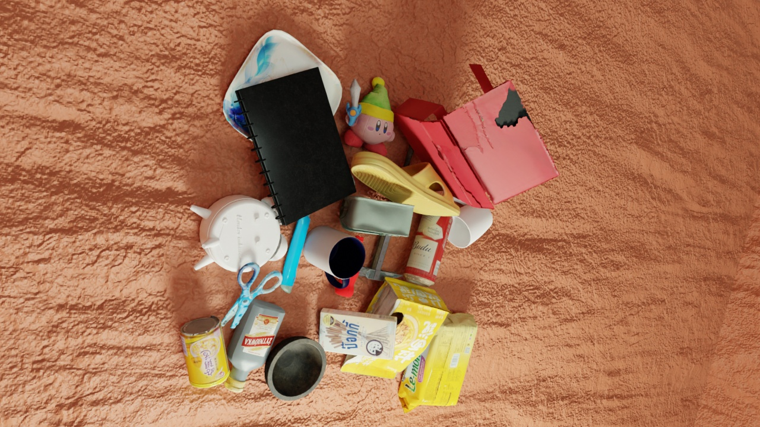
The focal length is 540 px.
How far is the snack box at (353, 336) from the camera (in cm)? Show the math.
Edge pixels: (319, 329), (395, 338)
Actual size ≈ 15.0 cm
Size in pixels = sqrt((395 - 319)^2 + (338 - 329)^2) = 77 px
Depth = focal length * actual size / size in pixels = 540 * 15.0 / 77 = 105.2 cm
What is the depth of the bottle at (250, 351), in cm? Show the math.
Edge pixels: (267, 302), (231, 391)
Actual size ≈ 17.2 cm
Size in pixels = sqrt((267 - 231)^2 + (391 - 302)^2) = 96 px
Depth = focal length * actual size / size in pixels = 540 * 17.2 / 96 = 96.8 cm
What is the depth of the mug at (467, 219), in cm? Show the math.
Edge pixels: (461, 200), (454, 245)
Actual size ≈ 10.3 cm
Size in pixels = sqrt((461 - 454)^2 + (245 - 200)^2) = 46 px
Depth = focal length * actual size / size in pixels = 540 * 10.3 / 46 = 120.9 cm
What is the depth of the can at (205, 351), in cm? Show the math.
Edge pixels: (198, 318), (210, 387)
Actual size ≈ 11.8 cm
Size in pixels = sqrt((210 - 198)^2 + (387 - 318)^2) = 70 px
Depth = focal length * actual size / size in pixels = 540 * 11.8 / 70 = 91.0 cm
